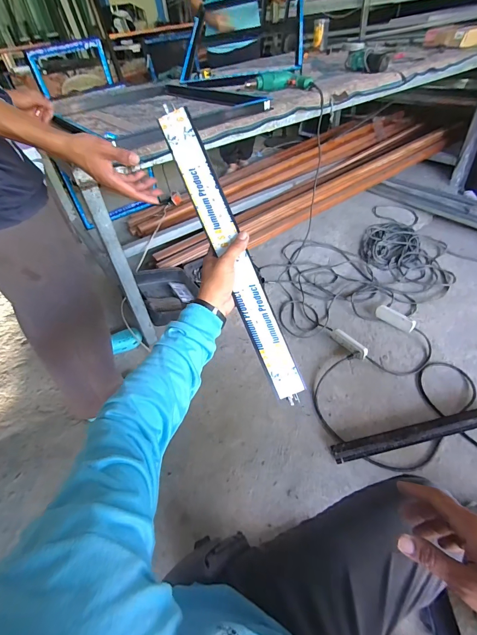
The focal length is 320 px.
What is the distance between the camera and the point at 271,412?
1.078 meters

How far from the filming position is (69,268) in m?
0.785

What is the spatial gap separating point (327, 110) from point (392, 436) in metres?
1.190

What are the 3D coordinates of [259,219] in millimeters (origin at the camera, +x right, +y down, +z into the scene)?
(126, -601, 1932)

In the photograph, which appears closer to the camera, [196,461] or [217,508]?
[217,508]

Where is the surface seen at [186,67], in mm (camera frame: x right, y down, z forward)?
(-267, -1279, 1612)

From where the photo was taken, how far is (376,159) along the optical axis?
87.87 inches

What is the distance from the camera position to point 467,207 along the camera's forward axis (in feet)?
6.361

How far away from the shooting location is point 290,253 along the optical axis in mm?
1746

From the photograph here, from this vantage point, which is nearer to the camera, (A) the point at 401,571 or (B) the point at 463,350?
(A) the point at 401,571

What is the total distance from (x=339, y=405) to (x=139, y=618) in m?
0.996

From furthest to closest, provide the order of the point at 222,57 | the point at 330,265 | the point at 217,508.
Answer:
1. the point at 222,57
2. the point at 330,265
3. the point at 217,508

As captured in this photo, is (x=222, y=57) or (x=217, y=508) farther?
(x=222, y=57)

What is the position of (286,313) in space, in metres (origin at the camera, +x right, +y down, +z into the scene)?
(0.221, -0.019, 1.441)

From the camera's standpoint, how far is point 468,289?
4.714 feet

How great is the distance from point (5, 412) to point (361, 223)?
2.028 m

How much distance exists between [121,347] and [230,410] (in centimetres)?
54.8

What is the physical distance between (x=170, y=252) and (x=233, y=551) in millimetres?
1442

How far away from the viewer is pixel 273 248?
1790 mm

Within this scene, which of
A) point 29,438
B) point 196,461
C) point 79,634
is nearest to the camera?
point 79,634

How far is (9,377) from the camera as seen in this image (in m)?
1.324

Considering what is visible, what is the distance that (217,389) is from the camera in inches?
46.40

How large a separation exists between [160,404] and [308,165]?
2456 mm
